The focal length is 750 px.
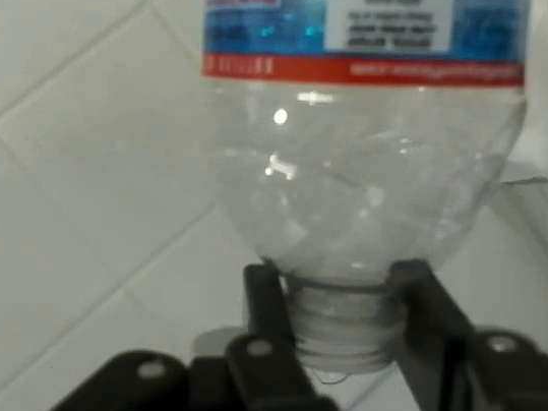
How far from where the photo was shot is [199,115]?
1.329 ft

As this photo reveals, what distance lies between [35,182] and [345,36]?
28.1 cm

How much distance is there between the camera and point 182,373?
0.12 meters

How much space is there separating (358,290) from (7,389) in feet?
0.93

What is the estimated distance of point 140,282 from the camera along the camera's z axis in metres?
0.40

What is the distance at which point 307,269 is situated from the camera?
15.4cm

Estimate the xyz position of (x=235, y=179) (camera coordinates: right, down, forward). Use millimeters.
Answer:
(-8, -5, 152)

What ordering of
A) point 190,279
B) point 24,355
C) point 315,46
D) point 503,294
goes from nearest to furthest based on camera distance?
1. point 315,46
2. point 24,355
3. point 190,279
4. point 503,294

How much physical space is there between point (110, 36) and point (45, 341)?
0.540 feet

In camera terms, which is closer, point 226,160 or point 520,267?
point 226,160

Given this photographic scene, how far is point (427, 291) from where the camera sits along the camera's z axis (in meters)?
0.15

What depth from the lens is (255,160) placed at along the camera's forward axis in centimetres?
14.7

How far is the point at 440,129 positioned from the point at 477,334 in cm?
3.7

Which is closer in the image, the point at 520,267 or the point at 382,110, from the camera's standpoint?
the point at 382,110

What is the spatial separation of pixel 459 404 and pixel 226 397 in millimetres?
44

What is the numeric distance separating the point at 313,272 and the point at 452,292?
1.049 ft

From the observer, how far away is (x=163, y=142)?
40.0 centimetres

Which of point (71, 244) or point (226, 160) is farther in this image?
point (71, 244)

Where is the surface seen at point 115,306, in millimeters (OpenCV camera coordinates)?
(-85, 54, 394)

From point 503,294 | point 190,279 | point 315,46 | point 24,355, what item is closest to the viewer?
point 315,46

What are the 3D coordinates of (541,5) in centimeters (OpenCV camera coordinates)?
(11.7, -8.8, 34.4)

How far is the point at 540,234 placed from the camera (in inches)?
18.53

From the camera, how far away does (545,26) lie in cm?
34.6
